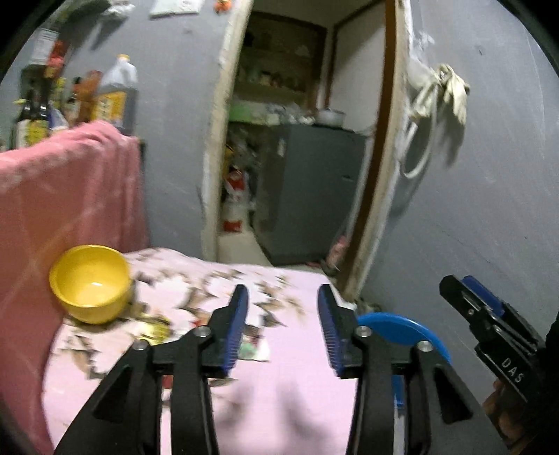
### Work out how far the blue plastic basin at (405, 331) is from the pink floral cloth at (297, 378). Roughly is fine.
37 centimetres.

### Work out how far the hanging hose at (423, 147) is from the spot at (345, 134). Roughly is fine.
48 centimetres.

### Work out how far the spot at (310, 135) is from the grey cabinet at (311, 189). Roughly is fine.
29 centimetres.

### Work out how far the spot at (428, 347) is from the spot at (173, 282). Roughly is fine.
34 centimetres.

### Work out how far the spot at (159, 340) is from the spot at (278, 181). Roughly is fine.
103 centimetres.

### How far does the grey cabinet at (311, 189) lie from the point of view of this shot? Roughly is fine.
115 centimetres.

